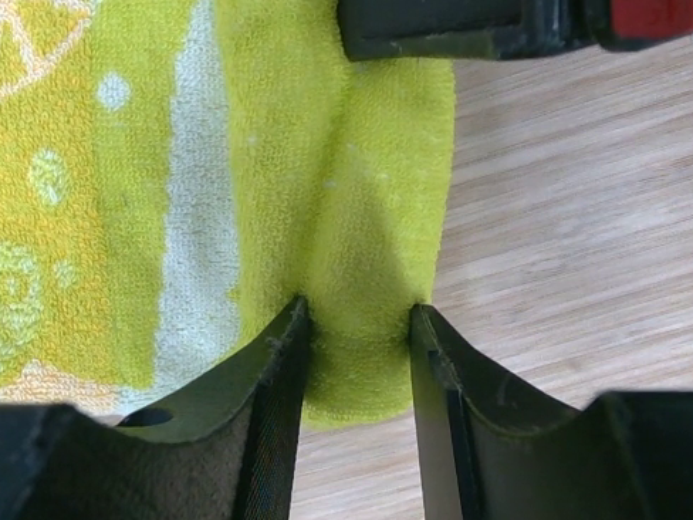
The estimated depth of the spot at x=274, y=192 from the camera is 140 mm.
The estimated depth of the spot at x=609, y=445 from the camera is 37 mm.
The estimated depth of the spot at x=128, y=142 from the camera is 145 mm.
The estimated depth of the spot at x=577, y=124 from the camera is 140 mm.
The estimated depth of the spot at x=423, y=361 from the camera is 113 mm.
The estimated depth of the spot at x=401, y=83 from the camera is 128 mm.
